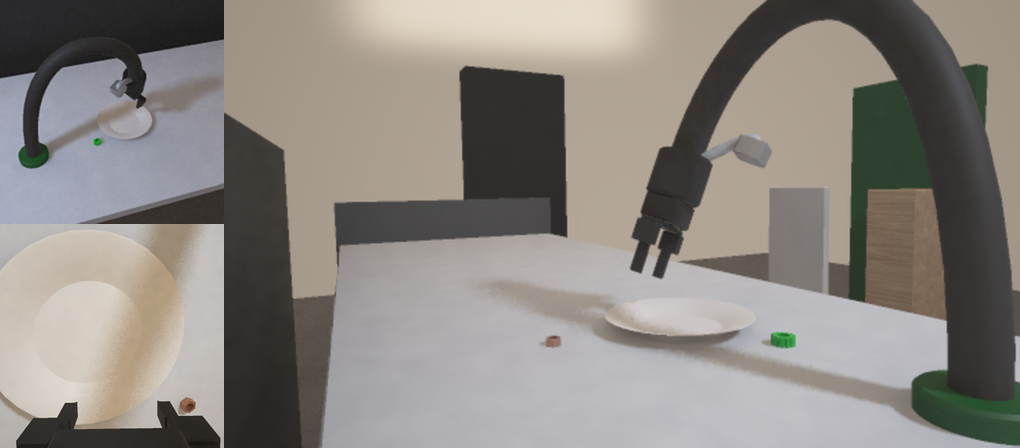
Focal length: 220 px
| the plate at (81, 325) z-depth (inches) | 8.1 |
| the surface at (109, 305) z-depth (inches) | 8.1 |
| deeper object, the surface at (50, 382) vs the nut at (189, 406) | nut at (189, 406) |
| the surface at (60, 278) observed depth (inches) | 7.3 |
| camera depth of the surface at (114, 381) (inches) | 9.2 |
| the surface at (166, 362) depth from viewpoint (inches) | 9.1 |
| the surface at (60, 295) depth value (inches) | 7.6 |
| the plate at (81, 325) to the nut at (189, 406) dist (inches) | 6.9 |
